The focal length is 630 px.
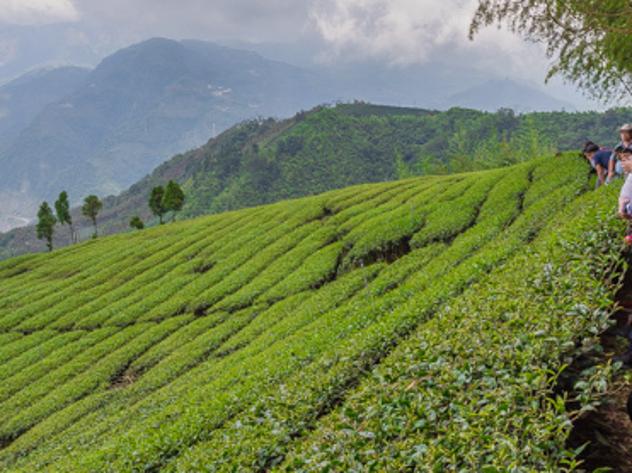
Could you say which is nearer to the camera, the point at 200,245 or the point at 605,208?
the point at 605,208

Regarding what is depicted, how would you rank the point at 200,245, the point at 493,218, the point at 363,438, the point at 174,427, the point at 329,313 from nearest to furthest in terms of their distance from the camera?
the point at 363,438 < the point at 174,427 < the point at 329,313 < the point at 493,218 < the point at 200,245

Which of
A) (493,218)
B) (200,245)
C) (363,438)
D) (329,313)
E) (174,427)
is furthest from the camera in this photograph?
(200,245)

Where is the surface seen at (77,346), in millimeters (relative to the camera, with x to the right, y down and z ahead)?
(-9098, 4103, 23449)

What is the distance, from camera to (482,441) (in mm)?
3309

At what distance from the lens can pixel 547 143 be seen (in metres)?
65.3

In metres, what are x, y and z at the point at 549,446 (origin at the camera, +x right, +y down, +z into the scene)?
(1.09, 0.99, 3.08)

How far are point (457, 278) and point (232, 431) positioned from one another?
15.0 feet

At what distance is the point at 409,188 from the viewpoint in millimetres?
30506

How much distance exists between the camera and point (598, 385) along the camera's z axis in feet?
11.6

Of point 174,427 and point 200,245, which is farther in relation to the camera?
point 200,245

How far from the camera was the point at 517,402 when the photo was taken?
365 cm

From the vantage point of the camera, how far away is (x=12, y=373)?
22390mm

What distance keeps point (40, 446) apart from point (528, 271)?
1312 cm

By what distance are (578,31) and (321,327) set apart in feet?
27.0

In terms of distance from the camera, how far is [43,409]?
18.2m

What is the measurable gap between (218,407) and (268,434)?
2567 millimetres

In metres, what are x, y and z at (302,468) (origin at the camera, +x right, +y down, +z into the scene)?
(-0.11, 1.53, 4.23)

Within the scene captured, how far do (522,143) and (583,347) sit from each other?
8093 centimetres

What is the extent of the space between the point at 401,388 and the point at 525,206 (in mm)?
15951

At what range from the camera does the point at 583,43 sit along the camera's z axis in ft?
49.0

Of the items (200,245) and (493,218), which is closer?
(493,218)

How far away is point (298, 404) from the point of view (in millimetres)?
6251
